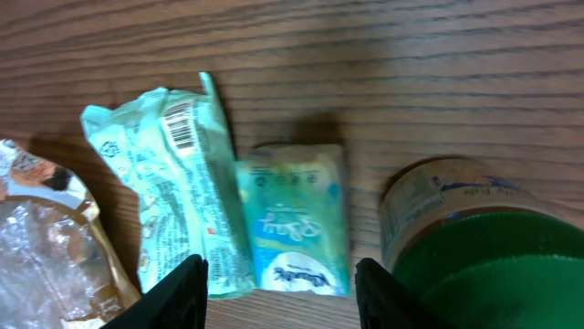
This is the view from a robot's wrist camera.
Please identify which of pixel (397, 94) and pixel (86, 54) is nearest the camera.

pixel (397, 94)

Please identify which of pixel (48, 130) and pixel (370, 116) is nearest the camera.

pixel (370, 116)

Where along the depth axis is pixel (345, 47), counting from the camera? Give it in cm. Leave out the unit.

14

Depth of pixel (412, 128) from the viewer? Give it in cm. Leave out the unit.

14

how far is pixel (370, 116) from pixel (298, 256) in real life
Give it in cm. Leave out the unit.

8

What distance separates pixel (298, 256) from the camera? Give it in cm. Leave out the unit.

15

